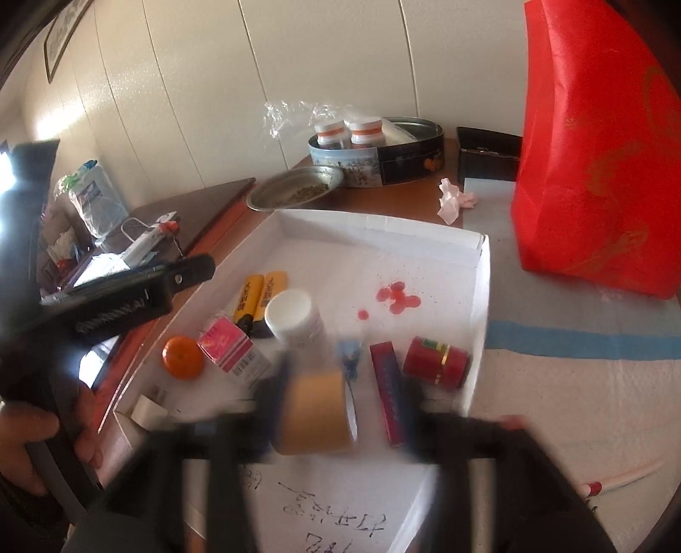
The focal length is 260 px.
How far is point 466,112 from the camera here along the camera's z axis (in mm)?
447

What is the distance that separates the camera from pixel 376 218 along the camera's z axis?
0.862 feet

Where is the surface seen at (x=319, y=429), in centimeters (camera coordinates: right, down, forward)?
(-1.0, 7.7, 12.9)

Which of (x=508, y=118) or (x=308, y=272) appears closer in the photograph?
(x=308, y=272)

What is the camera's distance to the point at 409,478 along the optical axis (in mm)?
130

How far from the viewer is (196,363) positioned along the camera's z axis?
0.205m

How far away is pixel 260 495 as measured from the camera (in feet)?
0.442

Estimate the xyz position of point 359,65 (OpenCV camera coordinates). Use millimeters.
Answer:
(49, -509, 441)

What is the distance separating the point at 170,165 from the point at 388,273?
1043 millimetres

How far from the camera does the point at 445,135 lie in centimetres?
51.0

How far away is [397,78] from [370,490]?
0.687m

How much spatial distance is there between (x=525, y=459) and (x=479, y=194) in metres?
0.358

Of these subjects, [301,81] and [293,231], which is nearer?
[293,231]

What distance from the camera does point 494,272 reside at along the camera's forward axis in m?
0.232

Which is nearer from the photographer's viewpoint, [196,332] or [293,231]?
[196,332]

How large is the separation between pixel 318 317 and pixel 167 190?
1156mm

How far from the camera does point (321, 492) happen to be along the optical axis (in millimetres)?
133

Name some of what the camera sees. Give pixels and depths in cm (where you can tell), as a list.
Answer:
- metal bowl (293,191): 42.2 cm
- white bottle (298,323): 16.3 cm
- dark red stick (389,393)
- red bag (596,149)
- white shallow tray (476,297)
- pink box (230,346): 17.1 cm
